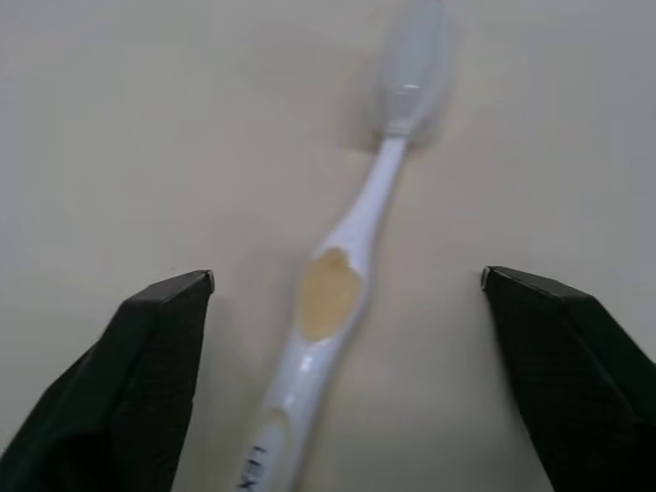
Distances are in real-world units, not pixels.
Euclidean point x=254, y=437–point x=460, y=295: 52 millimeters
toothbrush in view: yep
